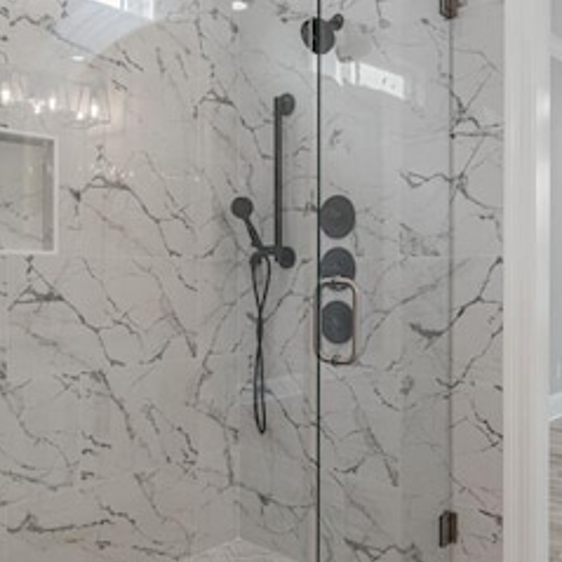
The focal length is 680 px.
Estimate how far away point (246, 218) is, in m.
2.479
